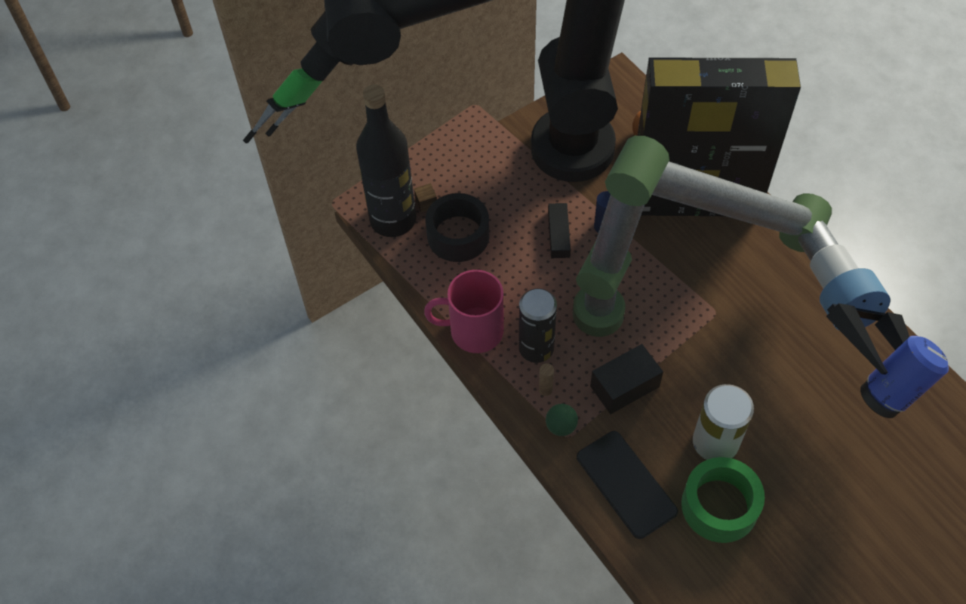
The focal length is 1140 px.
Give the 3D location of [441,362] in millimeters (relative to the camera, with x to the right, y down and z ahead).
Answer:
(-93, 133, 2534)

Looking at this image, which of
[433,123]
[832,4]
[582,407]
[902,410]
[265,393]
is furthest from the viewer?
[832,4]

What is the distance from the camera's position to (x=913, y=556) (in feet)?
5.066

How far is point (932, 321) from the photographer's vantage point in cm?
256.1

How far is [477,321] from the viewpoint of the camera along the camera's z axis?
1638 mm

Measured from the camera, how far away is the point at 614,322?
1.704 metres

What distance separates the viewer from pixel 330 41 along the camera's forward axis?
1.651m

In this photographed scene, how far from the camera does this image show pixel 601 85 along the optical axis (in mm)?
1715

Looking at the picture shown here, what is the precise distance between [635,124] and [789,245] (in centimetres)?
34.9

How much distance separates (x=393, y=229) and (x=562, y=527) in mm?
831

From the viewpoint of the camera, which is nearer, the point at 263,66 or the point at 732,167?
the point at 732,167

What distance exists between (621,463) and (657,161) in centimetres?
45.3

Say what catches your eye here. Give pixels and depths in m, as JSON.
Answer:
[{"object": "block", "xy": [626, 378], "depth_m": 1.637}]

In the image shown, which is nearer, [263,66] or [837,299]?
[837,299]

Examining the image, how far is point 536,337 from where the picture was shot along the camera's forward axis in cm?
163.7

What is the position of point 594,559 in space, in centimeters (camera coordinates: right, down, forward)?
(22.3, 51.7, 229.4)

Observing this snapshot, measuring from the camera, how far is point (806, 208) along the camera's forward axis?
1.660 metres

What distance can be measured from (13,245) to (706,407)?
187.0 cm
